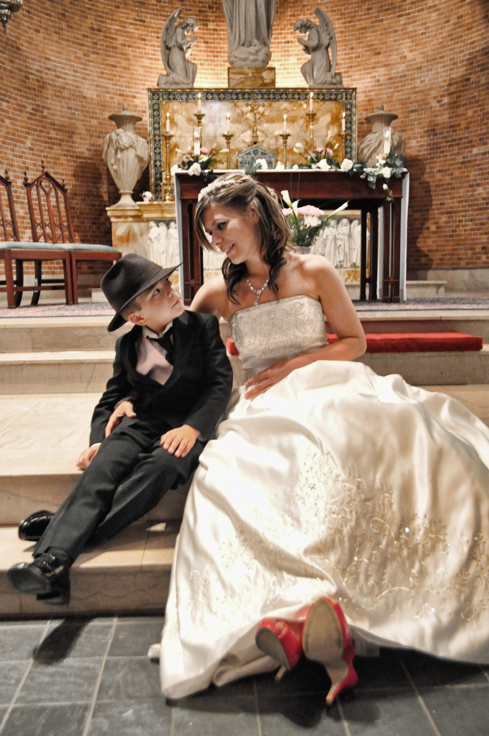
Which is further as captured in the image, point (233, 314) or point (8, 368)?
point (8, 368)

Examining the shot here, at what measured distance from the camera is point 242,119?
26.5 ft

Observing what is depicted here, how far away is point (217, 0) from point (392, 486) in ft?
33.2

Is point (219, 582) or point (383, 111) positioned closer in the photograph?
point (219, 582)

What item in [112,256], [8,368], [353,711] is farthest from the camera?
[112,256]

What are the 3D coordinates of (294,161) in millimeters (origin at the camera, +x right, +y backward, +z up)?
(696, -8055, 2883)

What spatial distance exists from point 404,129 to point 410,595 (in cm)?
862

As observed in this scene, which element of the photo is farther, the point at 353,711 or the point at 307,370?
the point at 307,370

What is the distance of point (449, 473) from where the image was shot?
1658 mm

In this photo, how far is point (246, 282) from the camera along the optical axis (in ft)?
7.86

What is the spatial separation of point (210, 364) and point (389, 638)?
112cm

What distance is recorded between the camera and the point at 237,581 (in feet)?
5.13

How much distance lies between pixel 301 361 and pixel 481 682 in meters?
1.20

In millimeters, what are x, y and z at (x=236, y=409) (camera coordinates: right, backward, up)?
(-30, -2129, -153)

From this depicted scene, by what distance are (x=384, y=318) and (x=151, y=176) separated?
201 inches

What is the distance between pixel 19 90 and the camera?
7.79 m

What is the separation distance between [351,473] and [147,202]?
269 inches

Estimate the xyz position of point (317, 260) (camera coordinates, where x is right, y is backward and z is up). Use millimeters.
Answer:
(296, -2352, 438)

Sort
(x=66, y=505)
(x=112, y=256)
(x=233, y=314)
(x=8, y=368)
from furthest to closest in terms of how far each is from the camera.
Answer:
1. (x=112, y=256)
2. (x=8, y=368)
3. (x=233, y=314)
4. (x=66, y=505)

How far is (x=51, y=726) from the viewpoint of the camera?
142cm

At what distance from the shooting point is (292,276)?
92.7 inches

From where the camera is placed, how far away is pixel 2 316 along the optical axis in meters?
4.93

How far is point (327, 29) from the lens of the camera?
835cm
